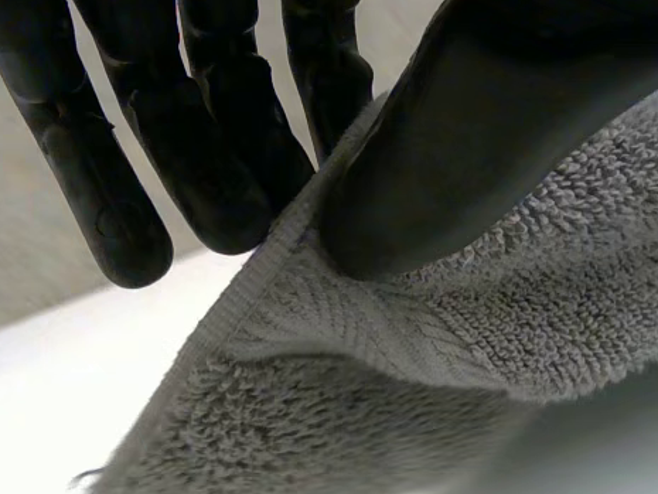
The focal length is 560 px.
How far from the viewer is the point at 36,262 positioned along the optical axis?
0.617m

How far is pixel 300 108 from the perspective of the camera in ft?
2.360

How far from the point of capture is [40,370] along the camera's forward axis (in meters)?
0.476

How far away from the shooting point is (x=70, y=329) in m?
0.553

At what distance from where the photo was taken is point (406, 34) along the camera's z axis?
2.541ft

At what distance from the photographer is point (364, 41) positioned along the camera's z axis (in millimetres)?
747

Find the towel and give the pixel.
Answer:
(440, 343)
